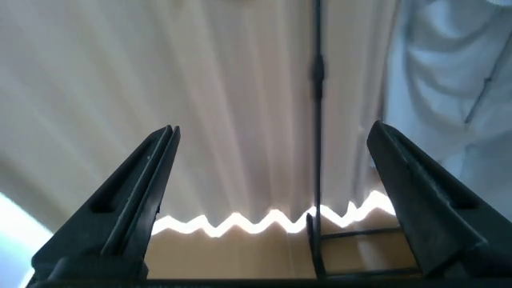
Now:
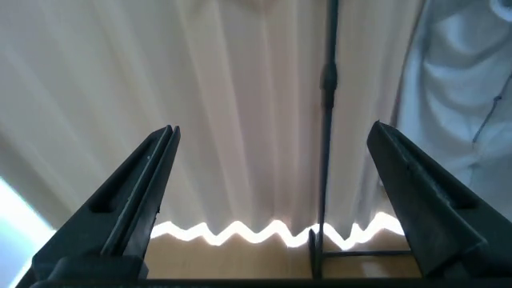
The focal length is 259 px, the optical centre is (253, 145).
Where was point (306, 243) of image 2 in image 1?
[304, 228]
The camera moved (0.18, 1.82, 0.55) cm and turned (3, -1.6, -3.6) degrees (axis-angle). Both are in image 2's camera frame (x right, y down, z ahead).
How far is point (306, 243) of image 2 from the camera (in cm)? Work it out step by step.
In image 1: (304, 228)
Lens distortion: small
Without the rotation = (304, 228) rotated by (-3, 1.6, 3.6) degrees = (307, 247)
Shift in y = 247 - 243 = 4 px, too small to triangulate
Depth by eye ≈ 95.6 cm
